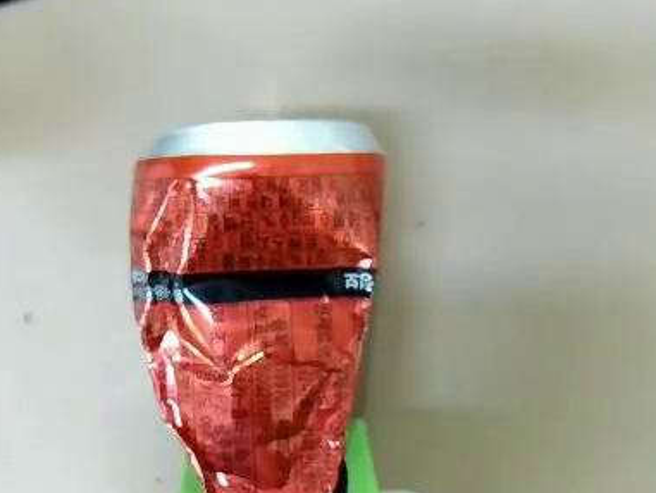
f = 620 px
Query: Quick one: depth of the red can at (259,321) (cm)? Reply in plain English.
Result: Maybe 10.8 cm.
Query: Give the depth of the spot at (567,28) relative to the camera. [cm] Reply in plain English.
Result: Approximately 14.2 cm.
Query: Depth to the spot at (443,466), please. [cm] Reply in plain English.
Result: Approximately 15.8 cm.
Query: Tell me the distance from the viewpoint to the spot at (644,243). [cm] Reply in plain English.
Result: Roughly 14.4 cm from the viewpoint.
